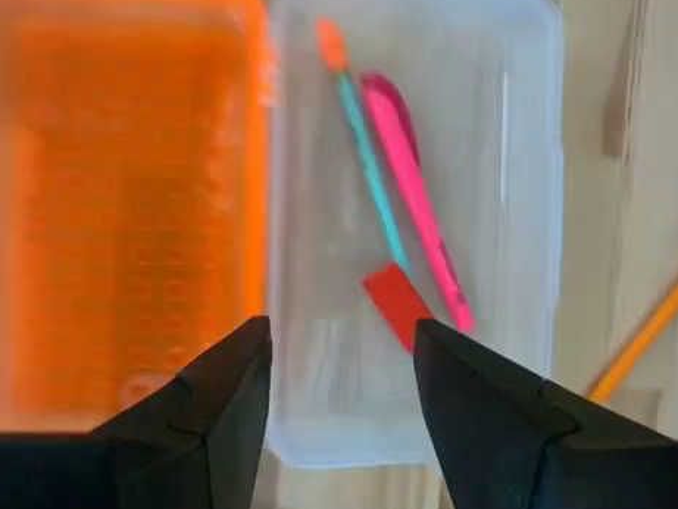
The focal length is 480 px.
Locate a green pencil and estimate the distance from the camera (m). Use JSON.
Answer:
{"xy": [368, 165], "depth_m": 0.247}

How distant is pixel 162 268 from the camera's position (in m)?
0.235

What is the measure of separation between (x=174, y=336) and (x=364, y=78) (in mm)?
160

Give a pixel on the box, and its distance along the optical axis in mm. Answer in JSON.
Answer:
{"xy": [509, 165], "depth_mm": 262}

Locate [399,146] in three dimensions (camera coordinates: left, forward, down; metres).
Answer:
(-0.029, 0.235, -0.053)

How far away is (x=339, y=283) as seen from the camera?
24.9 cm

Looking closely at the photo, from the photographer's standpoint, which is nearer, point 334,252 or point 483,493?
point 483,493

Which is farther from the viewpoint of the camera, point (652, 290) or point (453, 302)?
point (652, 290)

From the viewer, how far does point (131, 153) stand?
23.1 cm

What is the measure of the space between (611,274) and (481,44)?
14.5 cm

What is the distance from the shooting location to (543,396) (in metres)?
0.070

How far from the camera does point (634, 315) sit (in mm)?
277

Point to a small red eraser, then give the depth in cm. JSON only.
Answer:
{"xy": [399, 302], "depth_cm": 24.2}

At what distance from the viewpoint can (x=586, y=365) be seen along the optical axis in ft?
0.896

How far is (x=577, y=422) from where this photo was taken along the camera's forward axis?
0.063 m

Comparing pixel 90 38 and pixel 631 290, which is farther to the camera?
pixel 631 290

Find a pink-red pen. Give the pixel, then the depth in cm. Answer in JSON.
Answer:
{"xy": [419, 196], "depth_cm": 23.9}

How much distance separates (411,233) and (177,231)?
0.396 feet

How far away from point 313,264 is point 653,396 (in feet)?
0.688

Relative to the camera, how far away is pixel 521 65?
25.7 cm

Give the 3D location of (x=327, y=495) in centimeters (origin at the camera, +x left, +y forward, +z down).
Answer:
(0.7, 25.2, 12.9)
